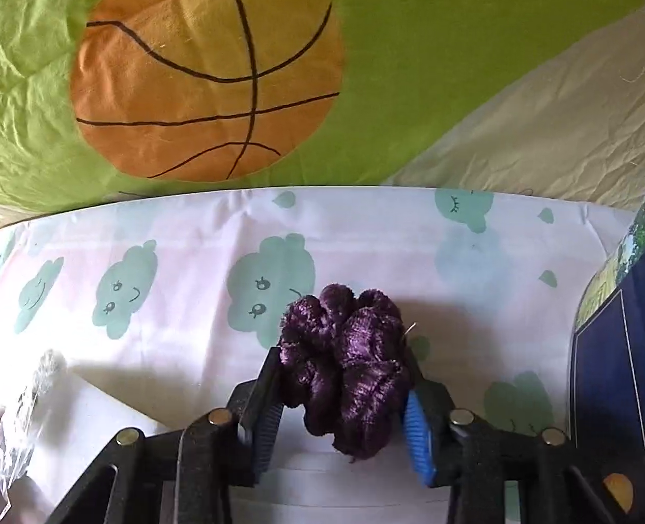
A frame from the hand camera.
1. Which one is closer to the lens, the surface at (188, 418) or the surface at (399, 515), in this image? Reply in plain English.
The closer one is the surface at (399, 515).
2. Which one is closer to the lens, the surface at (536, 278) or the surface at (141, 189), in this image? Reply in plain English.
The closer one is the surface at (536, 278).
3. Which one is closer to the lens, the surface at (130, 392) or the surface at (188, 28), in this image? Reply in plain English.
The closer one is the surface at (188, 28).
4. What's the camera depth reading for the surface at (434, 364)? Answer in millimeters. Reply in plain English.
Depth: 123 millimeters.
